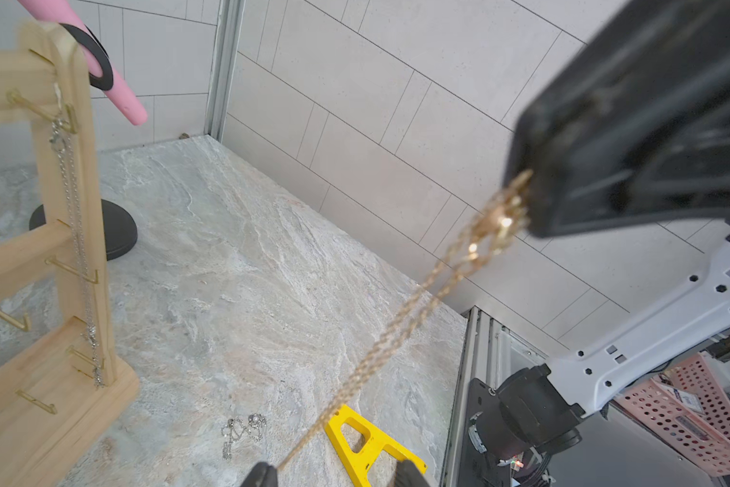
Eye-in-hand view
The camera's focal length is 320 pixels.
1. Relative to the pink microphone at pixel (51, 5), is the gripper on the left side?
nope
2. To decrease the distance from the pink microphone at pixel (51, 5), which vertical direction in the image should the gripper take?
up
